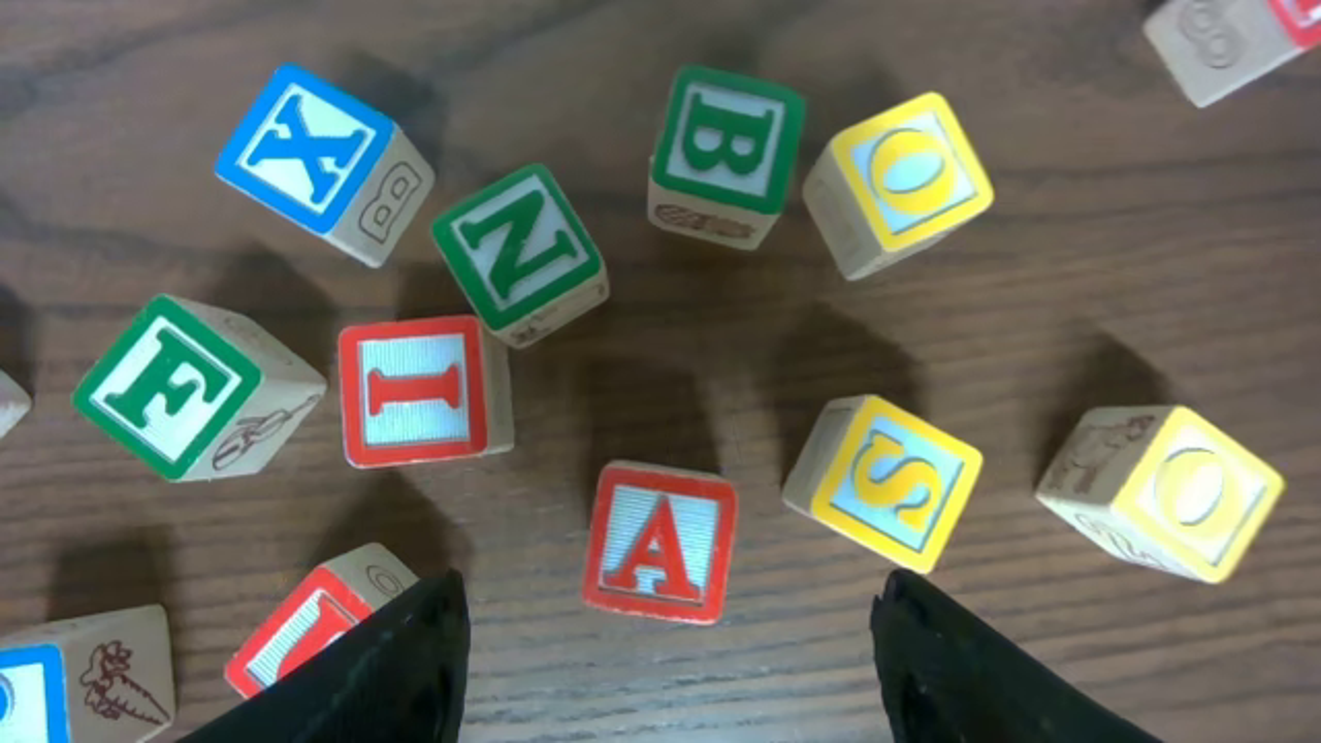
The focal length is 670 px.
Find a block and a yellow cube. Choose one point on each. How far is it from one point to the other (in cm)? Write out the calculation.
Block: at (199, 393), depth: about 14.0 cm
Yellow cube: at (882, 475), depth: about 14.4 cm
Offset across the image: about 14.6 cm
Depth offset = 14.4 - 14.0 = 0.4 cm
Distance = sqrt(offset across the image^2 + depth offset^2) = sqrt(14.6^2 + 0.4^2) = 14.6 cm
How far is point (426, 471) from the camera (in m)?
0.170
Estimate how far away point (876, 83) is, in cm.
18.4
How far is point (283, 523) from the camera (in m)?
0.167
